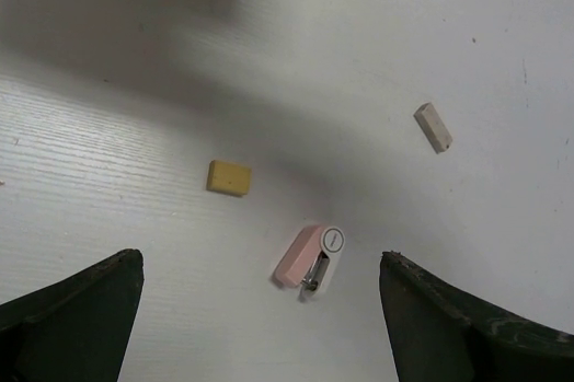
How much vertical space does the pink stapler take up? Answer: approx. 26 mm
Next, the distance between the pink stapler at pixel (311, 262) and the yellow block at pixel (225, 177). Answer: approx. 101 mm
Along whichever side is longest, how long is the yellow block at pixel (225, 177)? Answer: approx. 34 mm
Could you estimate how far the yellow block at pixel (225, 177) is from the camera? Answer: approx. 343 mm
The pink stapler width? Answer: approx. 42 mm
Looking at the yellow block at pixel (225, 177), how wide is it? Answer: approx. 24 mm
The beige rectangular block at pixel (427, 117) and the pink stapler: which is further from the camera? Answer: the beige rectangular block
